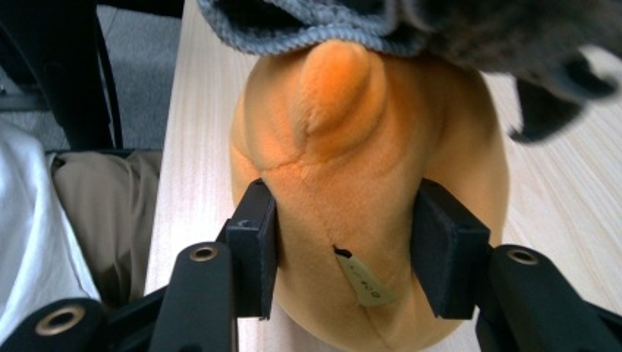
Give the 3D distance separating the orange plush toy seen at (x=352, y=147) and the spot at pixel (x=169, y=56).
Best guess: 1.440 meters.

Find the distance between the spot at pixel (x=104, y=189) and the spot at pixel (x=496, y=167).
Somewhere around 0.291 meters.

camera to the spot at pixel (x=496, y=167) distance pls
The spot at pixel (x=496, y=167) sits about 0.104 meters away.

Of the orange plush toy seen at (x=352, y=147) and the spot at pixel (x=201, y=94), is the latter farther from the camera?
yes

